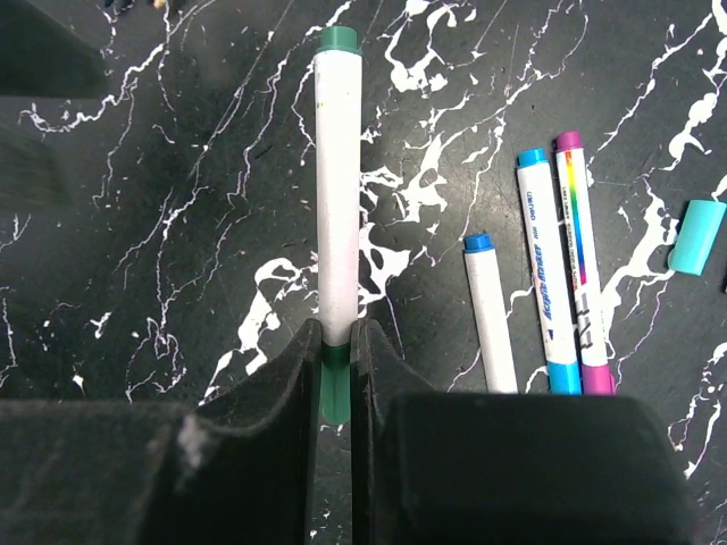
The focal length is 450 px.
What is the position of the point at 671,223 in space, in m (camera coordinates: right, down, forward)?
(0.132, -0.023, 0.189)

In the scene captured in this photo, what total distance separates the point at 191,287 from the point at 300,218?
0.065 meters

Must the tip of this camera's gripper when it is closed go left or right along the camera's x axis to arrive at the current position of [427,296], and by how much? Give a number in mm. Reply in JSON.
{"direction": "right", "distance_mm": 37}

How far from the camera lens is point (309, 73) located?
0.660ft

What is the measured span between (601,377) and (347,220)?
0.135 metres

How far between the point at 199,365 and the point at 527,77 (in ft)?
0.667

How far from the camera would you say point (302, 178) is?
8.14 inches

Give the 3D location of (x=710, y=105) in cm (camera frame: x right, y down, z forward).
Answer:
(14.3, -7.1, 18.3)

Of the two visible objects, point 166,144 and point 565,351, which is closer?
point 565,351

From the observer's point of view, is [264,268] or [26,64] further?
[264,268]

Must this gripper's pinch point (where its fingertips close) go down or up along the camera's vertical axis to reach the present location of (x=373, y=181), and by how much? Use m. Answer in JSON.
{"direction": "up", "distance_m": 0.060}

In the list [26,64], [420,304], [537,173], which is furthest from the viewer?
[420,304]

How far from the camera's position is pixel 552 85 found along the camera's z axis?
18.9 centimetres

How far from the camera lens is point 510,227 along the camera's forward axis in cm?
19.8

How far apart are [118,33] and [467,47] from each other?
163mm

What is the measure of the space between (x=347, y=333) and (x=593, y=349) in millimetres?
114

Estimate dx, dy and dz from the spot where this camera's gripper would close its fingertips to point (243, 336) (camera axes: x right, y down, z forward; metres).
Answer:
(-0.051, 0.013, 0.070)

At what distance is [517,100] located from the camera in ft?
0.629

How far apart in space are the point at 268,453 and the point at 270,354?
176 mm

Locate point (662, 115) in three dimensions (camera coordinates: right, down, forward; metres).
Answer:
(0.125, -0.068, 0.185)

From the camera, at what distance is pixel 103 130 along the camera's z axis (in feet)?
0.709

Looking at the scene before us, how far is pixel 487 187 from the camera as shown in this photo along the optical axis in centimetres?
19.7

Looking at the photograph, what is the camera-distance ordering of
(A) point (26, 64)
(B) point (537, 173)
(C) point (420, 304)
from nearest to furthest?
(A) point (26, 64), (B) point (537, 173), (C) point (420, 304)

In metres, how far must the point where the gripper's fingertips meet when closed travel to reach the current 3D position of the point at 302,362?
0.049

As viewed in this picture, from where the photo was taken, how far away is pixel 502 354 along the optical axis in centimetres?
19.6

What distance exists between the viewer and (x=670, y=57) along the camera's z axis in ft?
0.599

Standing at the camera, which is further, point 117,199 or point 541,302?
point 117,199
